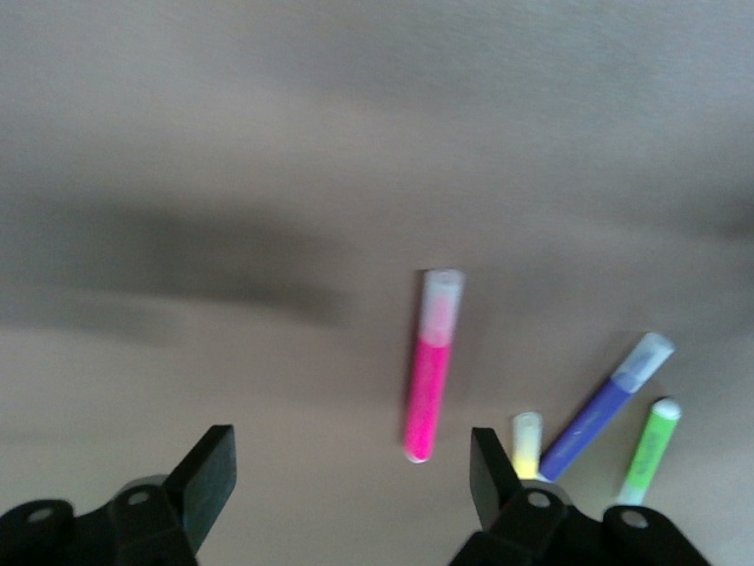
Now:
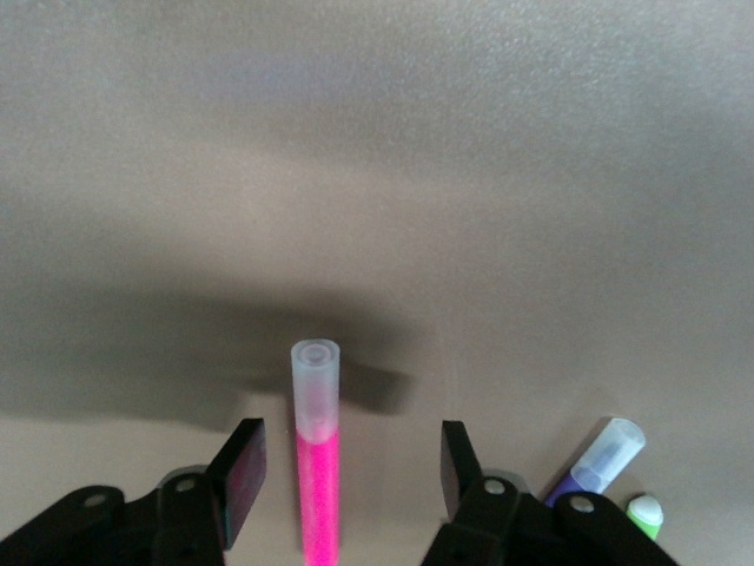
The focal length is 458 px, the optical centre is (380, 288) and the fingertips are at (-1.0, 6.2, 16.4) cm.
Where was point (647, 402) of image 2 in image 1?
[678, 319]
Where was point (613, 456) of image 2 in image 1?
[647, 362]
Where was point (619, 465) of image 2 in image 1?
[651, 369]
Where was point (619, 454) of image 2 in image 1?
[651, 360]
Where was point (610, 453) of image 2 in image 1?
[645, 359]
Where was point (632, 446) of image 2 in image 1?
[662, 353]
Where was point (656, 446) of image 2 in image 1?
[680, 356]
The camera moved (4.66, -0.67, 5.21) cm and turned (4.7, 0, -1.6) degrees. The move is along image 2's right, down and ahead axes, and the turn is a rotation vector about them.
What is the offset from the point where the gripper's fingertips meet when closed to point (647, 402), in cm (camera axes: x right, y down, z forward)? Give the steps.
In image 1: (678, 319)
Lens distortion: small
With the camera's turn undone = (678, 319) rotated by (-4.7, 0, 1.6) degrees = (679, 365)
Disparity in y = 365 - 402 = -37 px
Pixels from centre = 365 - 288 = 77 px
Depth = (focal length × move down - pixels from centre × move ahead) / disparity = (458 × (-0.67) - 77 × 5.21) / (-37) = (-306.86 - 401.17) / (-37) = -708.03 / (-37) = 19.1 cm
Right of the camera ≈ 11.3 cm
Down from the camera ≈ 4.8 cm
From the fingertips = (right, down, depth) - fingertips = (11.3, 4.8, 19.1) - (-1.0, 6.2, 16.4) = (12.3, -1.4, 2.7) cm
Is that point where the fingertips would close? no
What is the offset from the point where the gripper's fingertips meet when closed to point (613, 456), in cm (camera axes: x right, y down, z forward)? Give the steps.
In image 1: (647, 362)
Lens distortion: small
With the camera's turn undone = (647, 362) rotated by (-4.7, 0, 1.6) degrees = (649, 409)
Disparity in y = 409 - 456 = -47 px
Pixels from centre = 409 - 288 = 121 px
Depth = (focal length × move down - pixels from centre × move ahead) / disparity = (458 × (-0.67) - 121 × 5.21) / (-47) = (-306.86 - 630.41) / (-47) = -937.27 / (-47) = 19.9 cm
Right of the camera = (x - centre x) × depth / focal length = (613 - 380) × 19.9 / 458 = 10.1 cm
Down from the camera = (y - centre y) × depth / focal length = (456 - 288) × 19.9 / 458 = 7.3 cm
From the fingertips = (right, down, depth) - fingertips = (10.1, 7.3, 19.9) - (-1.0, 6.2, 16.4) = (11.1, 1.1, 3.5) cm
Is that point where the fingertips would close? no
